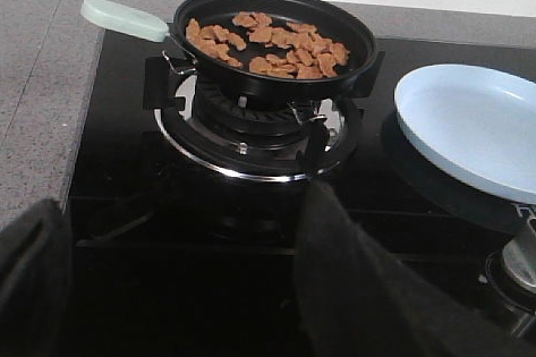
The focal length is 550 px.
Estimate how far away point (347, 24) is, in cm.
47.9
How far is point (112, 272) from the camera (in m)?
0.35
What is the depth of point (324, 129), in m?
0.39
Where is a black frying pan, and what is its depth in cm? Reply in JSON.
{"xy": [213, 6], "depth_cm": 49.6}
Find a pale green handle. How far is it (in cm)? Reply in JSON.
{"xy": [112, 16], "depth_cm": 37.4}
